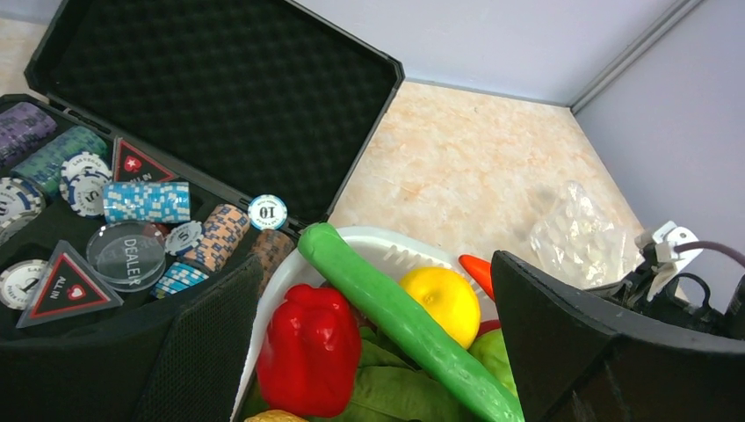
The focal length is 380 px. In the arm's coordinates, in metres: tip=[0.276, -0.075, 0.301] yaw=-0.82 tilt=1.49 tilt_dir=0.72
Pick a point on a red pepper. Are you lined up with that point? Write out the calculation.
Red pepper: at (311, 347)
Where the gripper would land, going straight down: (311, 340)
Offset right in the image ≈ 0.001 m
Offset up in the image ≈ -0.004 m
Image right, in the arm's axes = (cos(yaw), sin(yaw)) = (cos(-0.82), sin(-0.82)) = (0.682, -0.731)
Image up, in the arm's axes = (-sin(yaw), cos(yaw)) = (0.731, 0.682)
Move = offset right * image right + offset up * image up = 0.001 * (0.682, -0.731) + (-0.004) * (0.731, 0.682) = (-0.002, -0.003) m
New position = tip + move = (0.276, -0.075) + (-0.002, -0.003) = (0.274, -0.078) m
Distance to move = sqrt((-0.002)^2 + (-0.003)^2) = 0.004 m
Lined up (within 0.02 m)? 0.004 < 0.02, so yes
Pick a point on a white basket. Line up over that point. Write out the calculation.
White basket: at (392, 251)
Where the gripper would land, going straight down: (311, 340)
Offset right in the image ≈ 0.068 m
Offset up in the image ≈ 0.093 m
Image right, in the arm's axes = (cos(yaw), sin(yaw)) = (cos(-0.82), sin(-0.82)) = (0.682, -0.731)
Image up, in the arm's axes = (-sin(yaw), cos(yaw)) = (0.731, 0.682)
Move = offset right * image right + offset up * image up = 0.068 * (0.682, -0.731) + 0.093 * (0.731, 0.682) = (0.114, 0.014) m
New position = tip + move = (0.276, -0.075) + (0.114, 0.014) = (0.390, -0.061) m
Distance to move = sqrt(0.114^2 + 0.014^2) = 0.115 m
Lined up before moving (within 0.02 m)? 0.115 >= 0.02, so no
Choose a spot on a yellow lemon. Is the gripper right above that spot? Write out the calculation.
Yellow lemon: at (441, 290)
Where the gripper would land, going straight down: (311, 340)
Offset right in the image ≈ 0.096 m
Offset up in the image ≈ 0.049 m
Image right, in the arm's axes = (cos(yaw), sin(yaw)) = (cos(-0.82), sin(-0.82)) = (0.682, -0.731)
Image up, in the arm's axes = (-sin(yaw), cos(yaw)) = (0.731, 0.682)
Move = offset right * image right + offset up * image up = 0.096 * (0.682, -0.731) + 0.049 * (0.731, 0.682) = (0.101, -0.037) m
New position = tip + move = (0.276, -0.075) + (0.101, -0.037) = (0.377, -0.112) m
Distance to move = sqrt(0.101^2 + (-0.037)^2) = 0.108 m
Lined up (within 0.02 m)? 0.108 >= 0.02, so no
